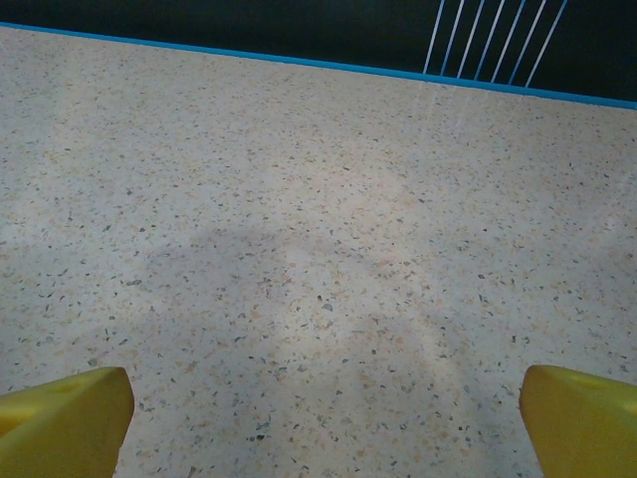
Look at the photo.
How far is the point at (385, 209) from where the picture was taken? 25.4 cm.
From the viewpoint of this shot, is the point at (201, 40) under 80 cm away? Yes.
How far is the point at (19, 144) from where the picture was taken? 27.1 cm.
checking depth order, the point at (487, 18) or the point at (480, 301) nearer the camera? The point at (480, 301).
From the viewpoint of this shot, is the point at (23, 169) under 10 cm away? No.
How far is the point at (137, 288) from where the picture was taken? 19.9 cm.
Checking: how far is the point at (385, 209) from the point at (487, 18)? 26.6 cm.
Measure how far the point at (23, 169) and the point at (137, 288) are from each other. 13.7 cm.
